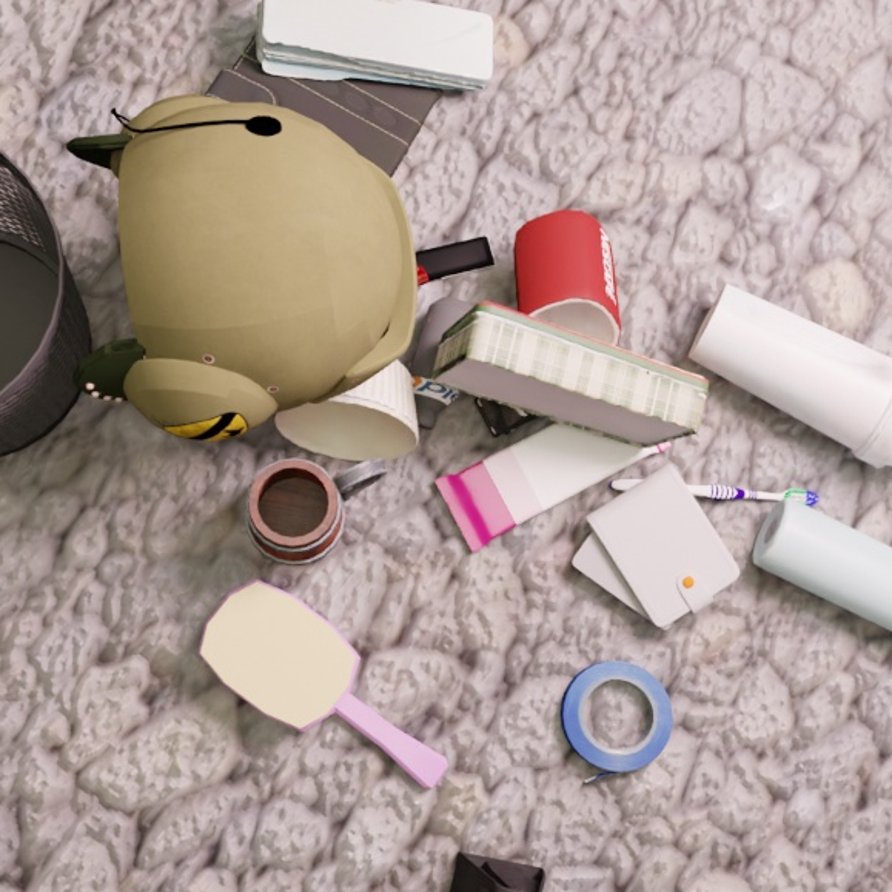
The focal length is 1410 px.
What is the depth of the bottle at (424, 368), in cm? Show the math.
Edge pixels: (444, 298), (427, 431)
Real span across the line of sight: about 11.3 cm
Span in the image = sqrt((444 - 427)^2 + (431 - 298)^2) = 134 px
Depth = focal length * real span / span in the image = 1410 * 11.3 / 134 = 118.9 cm
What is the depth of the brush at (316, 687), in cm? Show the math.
Edge pixels: (215, 610), (443, 779)
Real span across the line of sight: about 22.8 cm
Span in the image = sqrt((443 - 215)^2 + (779 - 610)^2) = 284 px
Depth = focal length * real span / span in the image = 1410 * 22.8 / 284 = 113.2 cm
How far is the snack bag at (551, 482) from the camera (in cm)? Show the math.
Edge pixels: (466, 543), (668, 442)
Real span across the line of sight: about 19.2 cm
Span in the image = sqrt((668 - 466)^2 + (543 - 442)^2) = 226 px
Depth = focal length * real span / span in the image = 1410 * 19.2 / 226 = 119.8 cm
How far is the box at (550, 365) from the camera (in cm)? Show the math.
Edge pixels: (443, 335), (701, 423)
Real span across the line of sight: about 21.9 cm
Span in the image = sqrt((701 - 443)^2 + (423 - 335)^2) = 273 px
Depth = focal length * real span / span in the image = 1410 * 21.9 / 273 = 113.1 cm
